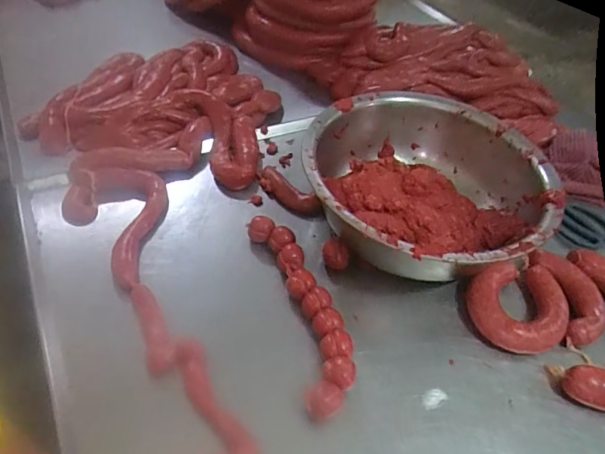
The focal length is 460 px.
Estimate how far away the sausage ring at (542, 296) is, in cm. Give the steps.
Endpoints: (466, 308), (569, 308)
True size: about 13.2 cm
Size in the image = 569 - 466 = 103 px
Distance from the camera = focal length * true size / size in the image = 460 * 13.2 / 103 = 59.0 cm
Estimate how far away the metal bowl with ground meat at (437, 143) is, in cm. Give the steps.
Endpoints: (309, 182), (562, 183)
True size: about 36.3 cm
Size in the image = sqrt((562 - 309)^2 + (183 - 182)^2) = 253 px
Distance from the camera = focal length * true size / size in the image = 460 * 36.3 / 253 = 66.0 cm
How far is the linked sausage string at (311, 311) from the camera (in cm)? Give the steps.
Endpoints: (263, 215), (330, 416)
True size: about 26.6 cm
Size in the image = sqrt((330 - 263)^2 + (416 - 215)^2) = 212 px
Distance from the camera = focal length * true size / size in the image = 460 * 26.6 / 212 = 57.7 cm
